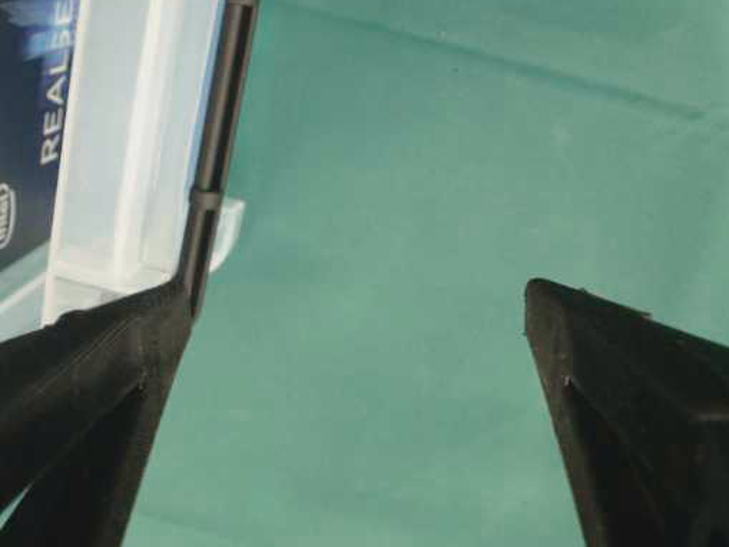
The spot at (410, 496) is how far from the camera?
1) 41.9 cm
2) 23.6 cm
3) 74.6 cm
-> 1
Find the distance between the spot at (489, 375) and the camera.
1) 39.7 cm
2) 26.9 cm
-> 1
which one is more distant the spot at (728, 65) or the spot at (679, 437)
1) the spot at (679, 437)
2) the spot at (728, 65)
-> 2
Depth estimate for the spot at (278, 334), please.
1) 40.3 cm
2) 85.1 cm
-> 1
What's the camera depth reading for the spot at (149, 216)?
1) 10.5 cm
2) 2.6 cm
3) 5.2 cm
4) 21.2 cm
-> 4
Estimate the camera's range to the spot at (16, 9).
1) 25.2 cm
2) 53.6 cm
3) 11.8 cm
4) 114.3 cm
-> 1
